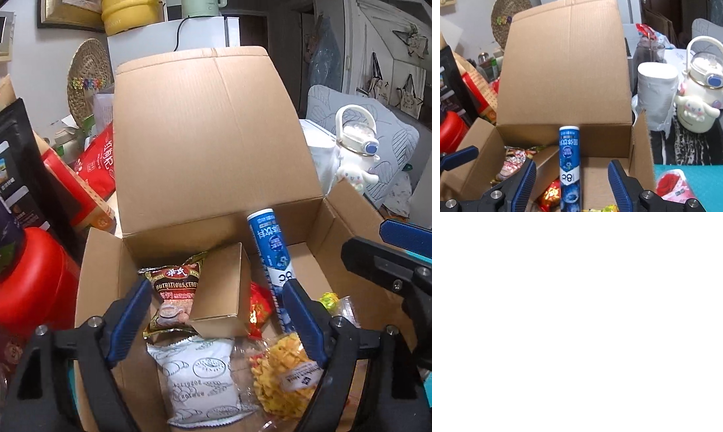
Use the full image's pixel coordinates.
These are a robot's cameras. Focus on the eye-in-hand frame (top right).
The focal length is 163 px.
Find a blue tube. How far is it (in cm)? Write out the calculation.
Pixel: (569, 166)
Edges: (559, 172), (579, 171)
Size in the image = sqrt((579 - 559)^2 + (172 - 171)^2) = 20 px
Physical size: about 2.6 cm
Distance = focal length * physical size / size in the image = 163 * 2.6 / 20 = 21.2 cm
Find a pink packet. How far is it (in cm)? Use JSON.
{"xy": [673, 185], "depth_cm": 19.8}
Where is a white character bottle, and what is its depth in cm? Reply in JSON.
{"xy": [700, 87], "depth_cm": 21.5}
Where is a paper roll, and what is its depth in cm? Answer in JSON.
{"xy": [655, 92], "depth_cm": 25.2}
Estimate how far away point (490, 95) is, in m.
0.31
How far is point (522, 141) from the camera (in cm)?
28.6
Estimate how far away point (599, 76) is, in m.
0.22
